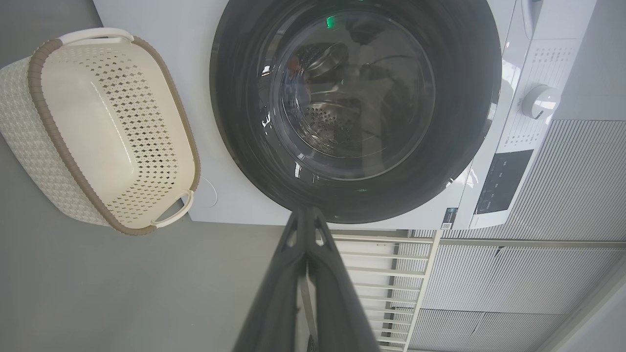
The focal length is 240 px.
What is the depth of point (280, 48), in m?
0.39
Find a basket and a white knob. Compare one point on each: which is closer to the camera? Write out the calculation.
Basket: pixel (96, 131), depth ≈ 42.0 cm
White knob: pixel (540, 104), depth ≈ 35.1 cm
Compare the depths: 35.1 < 42.0
Answer: white knob
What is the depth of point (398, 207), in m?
0.46
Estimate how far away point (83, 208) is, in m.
0.31
